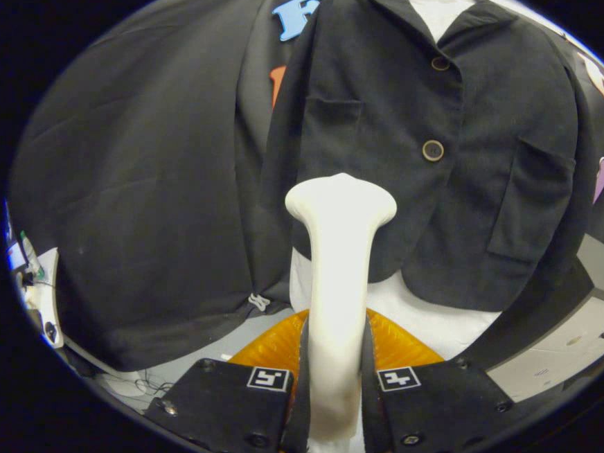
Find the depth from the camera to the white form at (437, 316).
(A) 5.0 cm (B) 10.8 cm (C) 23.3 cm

(C) 23.3 cm

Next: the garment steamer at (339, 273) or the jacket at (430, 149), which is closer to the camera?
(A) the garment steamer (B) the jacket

(A) the garment steamer

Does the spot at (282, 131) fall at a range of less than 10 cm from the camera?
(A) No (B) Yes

(A) No

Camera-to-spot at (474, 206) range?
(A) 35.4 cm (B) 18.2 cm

(B) 18.2 cm

